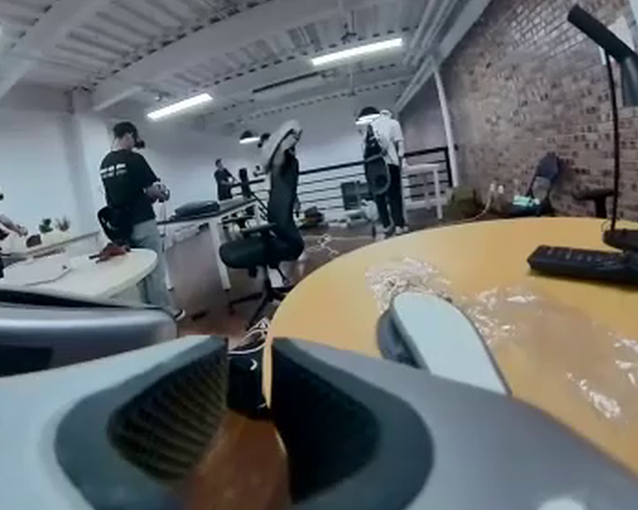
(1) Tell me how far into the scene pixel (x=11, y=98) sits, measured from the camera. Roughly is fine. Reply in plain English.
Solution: The distance between the lens and pixel (x=11, y=98) is 1.86 m.
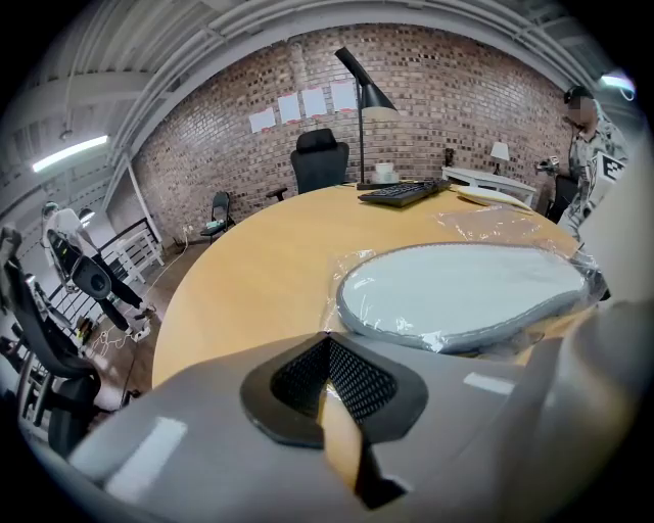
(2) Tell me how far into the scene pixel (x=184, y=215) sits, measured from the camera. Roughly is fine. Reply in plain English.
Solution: The distance between the lens and pixel (x=184, y=215) is 2.23 m.
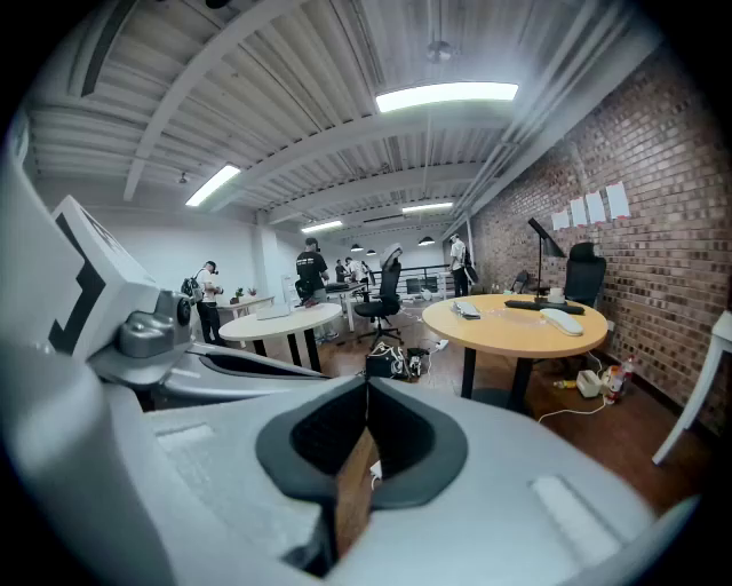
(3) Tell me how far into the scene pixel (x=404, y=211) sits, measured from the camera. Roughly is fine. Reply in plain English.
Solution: The distance between the lens and pixel (x=404, y=211) is 4.01 m.
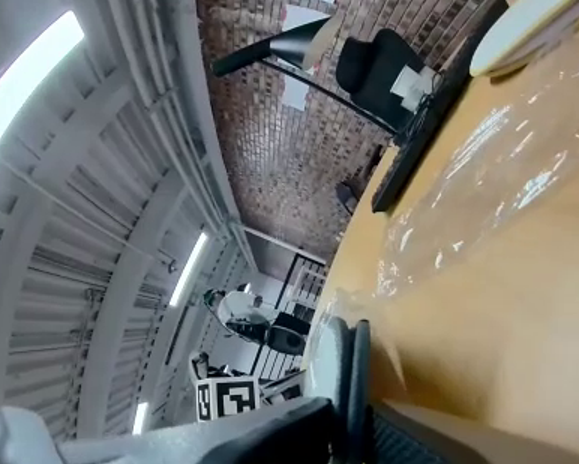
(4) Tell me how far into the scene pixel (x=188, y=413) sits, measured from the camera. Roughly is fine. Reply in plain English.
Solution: The distance between the lens and pixel (x=188, y=413) is 4.20 m.
